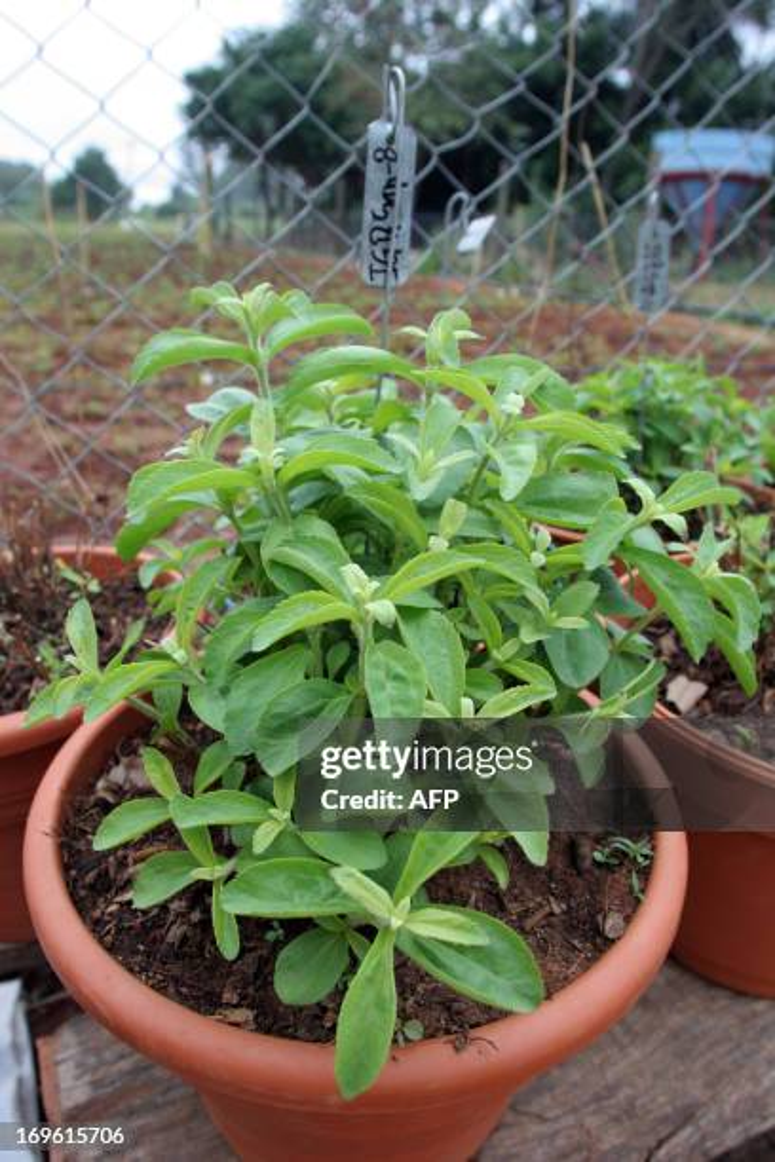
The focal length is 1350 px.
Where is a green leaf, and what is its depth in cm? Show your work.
Pixel: (367, 1020)
Edge pixels: (350, 1098), (386, 929)
Span in the image = √((386 - 350)² + (1098 - 929)²) = 173 px
Physical span ≈ 6.1 cm
Depth = focal length · physical span / span in the image = 1350 · 6.1 / 173 = 47.6 cm
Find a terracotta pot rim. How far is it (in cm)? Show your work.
Pixel: (316, 1060)
Edge pixels: (42, 940), (623, 1009)
Span in the image = √((623 - 42)² + (1009 - 940)²) = 585 px
Physical span ≈ 23.4 cm
Depth = focal length · physical span / span in the image = 1350 · 23.4 / 585 = 54.0 cm
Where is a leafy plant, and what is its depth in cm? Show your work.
Pixel: (378, 631)
Edge pixels: (344, 1092), (453, 312)
Span in the image = √((453 - 344)² + (1092 - 312)²) = 788 px
Physical span ≈ 33.8 cm
Depth = focal length · physical span / span in the image = 1350 · 33.8 / 788 = 57.9 cm
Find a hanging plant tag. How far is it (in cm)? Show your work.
Pixel: (388, 206)
Edge pixels: (382, 289), (392, 126)
Span in the image = √((392 - 382)² + (289 - 126)²) = 163 px
Physical span ≈ 8.2 cm
Depth = focal length · physical span / span in the image = 1350 · 8.2 / 163 = 67.9 cm
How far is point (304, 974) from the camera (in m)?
0.52
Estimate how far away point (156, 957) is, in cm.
57.6
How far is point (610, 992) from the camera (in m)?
0.55
